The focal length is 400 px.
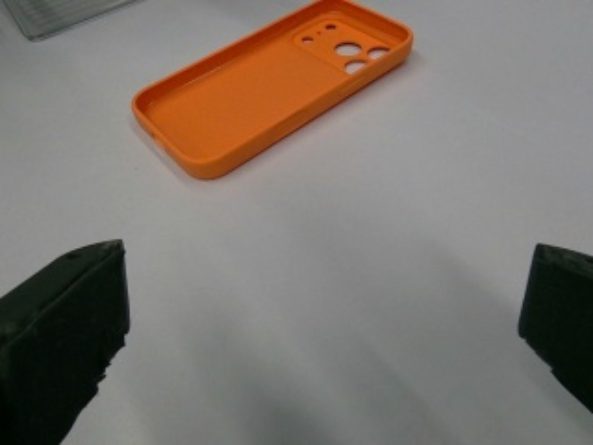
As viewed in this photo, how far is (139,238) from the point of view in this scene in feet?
0.55

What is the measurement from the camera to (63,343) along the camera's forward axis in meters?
0.06

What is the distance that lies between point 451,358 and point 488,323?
0.02 m

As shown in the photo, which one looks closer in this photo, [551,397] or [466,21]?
[551,397]

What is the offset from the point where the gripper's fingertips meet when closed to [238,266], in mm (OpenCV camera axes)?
(-28, 11, 46)

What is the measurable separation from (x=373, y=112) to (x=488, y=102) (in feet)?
0.20

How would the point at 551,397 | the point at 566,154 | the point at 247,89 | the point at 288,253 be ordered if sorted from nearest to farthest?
the point at 551,397, the point at 288,253, the point at 566,154, the point at 247,89

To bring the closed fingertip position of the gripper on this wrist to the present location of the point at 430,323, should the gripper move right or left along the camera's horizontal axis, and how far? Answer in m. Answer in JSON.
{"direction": "right", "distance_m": 0.042}

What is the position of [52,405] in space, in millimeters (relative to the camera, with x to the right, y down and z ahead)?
(-38, 29, 62)

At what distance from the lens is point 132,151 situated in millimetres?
201

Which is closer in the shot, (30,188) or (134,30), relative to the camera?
(30,188)

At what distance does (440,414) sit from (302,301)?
57 millimetres

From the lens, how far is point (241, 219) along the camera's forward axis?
6.78 inches

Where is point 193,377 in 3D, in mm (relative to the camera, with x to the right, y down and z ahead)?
(-34, 52, 133)

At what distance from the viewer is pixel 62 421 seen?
0.07 metres

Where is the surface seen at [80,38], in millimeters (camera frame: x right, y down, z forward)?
(-150, -128, 272)

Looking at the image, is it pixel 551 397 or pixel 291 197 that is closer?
pixel 551 397

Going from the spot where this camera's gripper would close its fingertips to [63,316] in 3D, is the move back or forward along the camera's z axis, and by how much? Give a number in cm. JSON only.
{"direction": "back", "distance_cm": 4.8}

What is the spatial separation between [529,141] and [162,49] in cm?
22.1

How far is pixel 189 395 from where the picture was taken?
5.12 inches

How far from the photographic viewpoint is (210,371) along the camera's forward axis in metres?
0.13

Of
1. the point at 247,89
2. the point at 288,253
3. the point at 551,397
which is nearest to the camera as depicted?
the point at 551,397

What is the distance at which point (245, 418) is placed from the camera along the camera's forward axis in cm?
12.5

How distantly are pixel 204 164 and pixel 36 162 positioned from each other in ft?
0.31

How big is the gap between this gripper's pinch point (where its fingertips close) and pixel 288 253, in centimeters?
5.0

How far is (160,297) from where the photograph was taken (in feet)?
0.50

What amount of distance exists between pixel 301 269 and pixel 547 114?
0.15m
